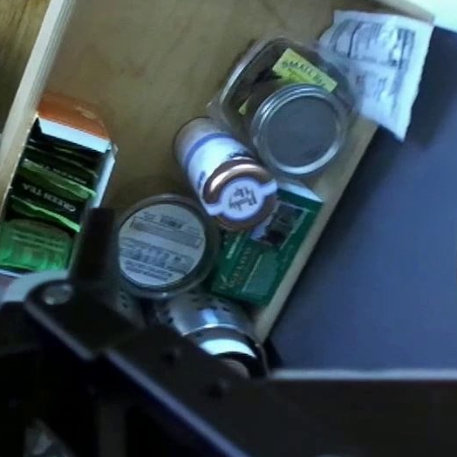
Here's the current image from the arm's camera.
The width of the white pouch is 9.8 centimeters.
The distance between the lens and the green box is 66.7 centimeters.
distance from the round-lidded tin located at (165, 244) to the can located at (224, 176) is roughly 12.9 centimeters
